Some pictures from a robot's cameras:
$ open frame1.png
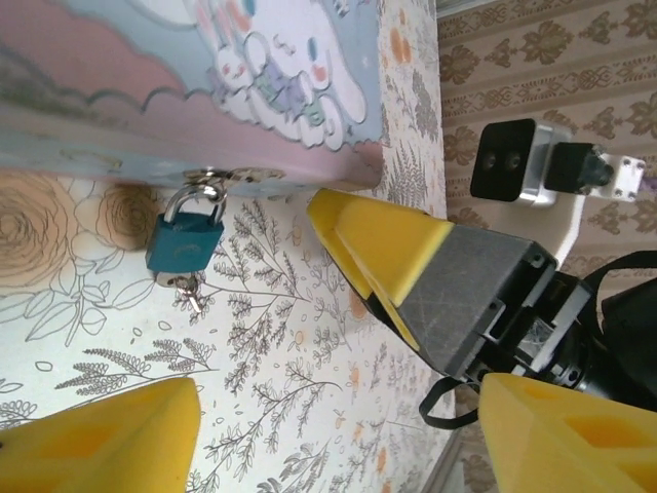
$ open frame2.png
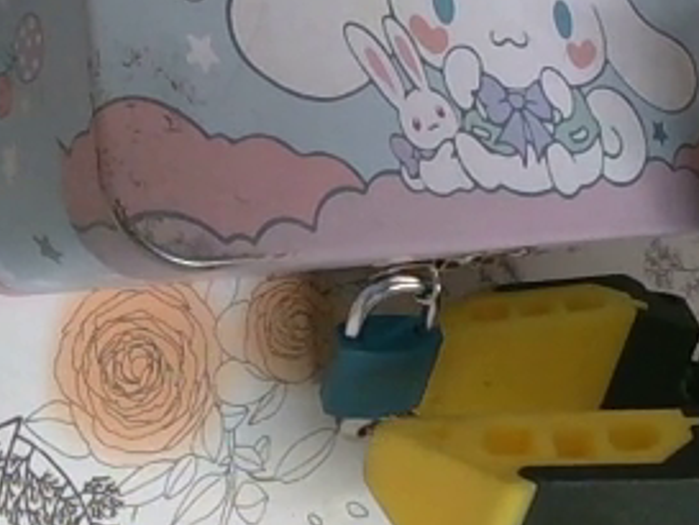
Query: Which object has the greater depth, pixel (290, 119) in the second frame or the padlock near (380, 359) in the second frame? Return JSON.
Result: {"answer": "padlock near (380, 359) in the second frame"}
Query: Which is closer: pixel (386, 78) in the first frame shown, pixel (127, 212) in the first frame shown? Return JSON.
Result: {"answer": "pixel (127, 212) in the first frame shown"}
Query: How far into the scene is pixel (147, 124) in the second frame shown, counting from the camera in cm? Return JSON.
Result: {"answer_cm": 14.0}
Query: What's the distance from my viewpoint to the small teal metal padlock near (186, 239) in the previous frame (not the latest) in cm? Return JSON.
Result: {"answer_cm": 14.9}
